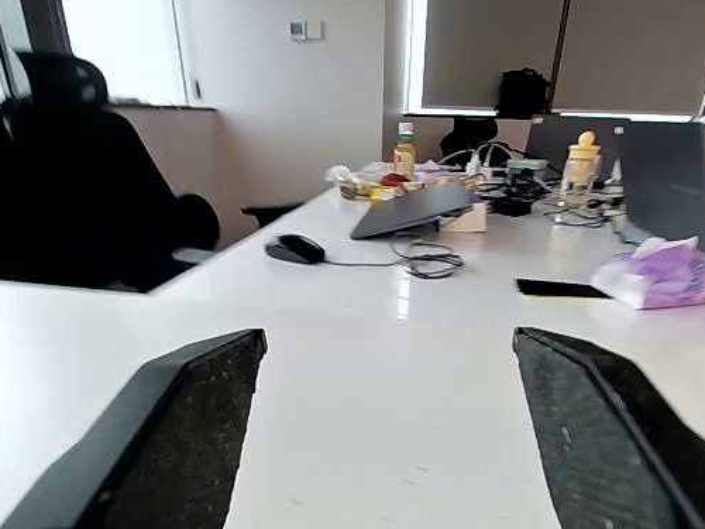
Question: Less than 0.6 m between the lens and the spot at pixel column 295, row 507? Yes or no?
Answer: yes

Question: Less than 0.04 m between the lens and the spot at pixel column 234, row 360? Yes or no?
Answer: no

Question: Less than 2 m between the lens and the spot at pixel column 19, row 52? Yes or no?
Answer: yes

Question: Less than 0.58 m between the lens and the spot at pixel column 443, row 500? Yes or no?
Answer: yes

Question: Less than 0.7 m between the lens and the spot at pixel column 684, row 274? Yes or no?
Answer: yes

Question: Less than 0.2 m between the lens and the spot at pixel column 334, row 484? Yes or no?
Answer: no

